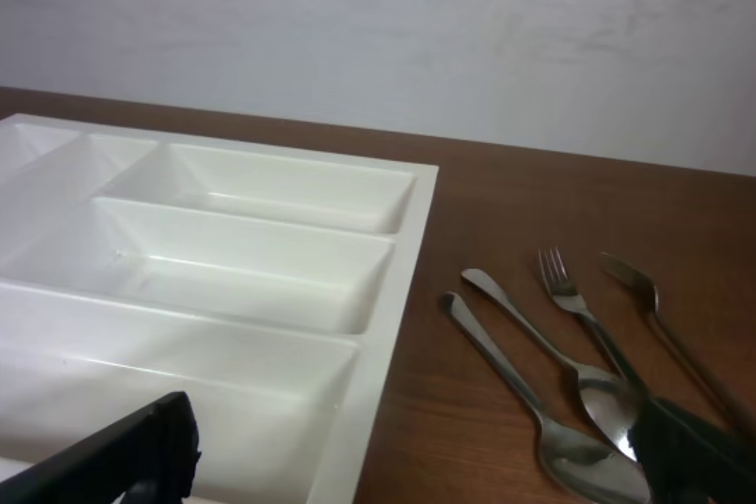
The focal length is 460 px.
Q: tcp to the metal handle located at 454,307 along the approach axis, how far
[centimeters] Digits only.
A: 23.1
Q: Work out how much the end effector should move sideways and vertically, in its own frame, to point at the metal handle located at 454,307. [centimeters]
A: 2.9 right; 11.6 down
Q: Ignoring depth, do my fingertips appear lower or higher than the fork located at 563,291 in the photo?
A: lower
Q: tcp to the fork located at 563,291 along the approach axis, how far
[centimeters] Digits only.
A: 25.5
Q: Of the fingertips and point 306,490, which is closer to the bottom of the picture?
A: point 306,490
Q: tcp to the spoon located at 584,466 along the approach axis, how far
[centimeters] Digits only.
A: 11.0
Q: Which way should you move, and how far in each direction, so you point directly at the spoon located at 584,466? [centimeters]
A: 9.6 right; 14.6 down
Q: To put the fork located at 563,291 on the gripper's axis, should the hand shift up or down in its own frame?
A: down
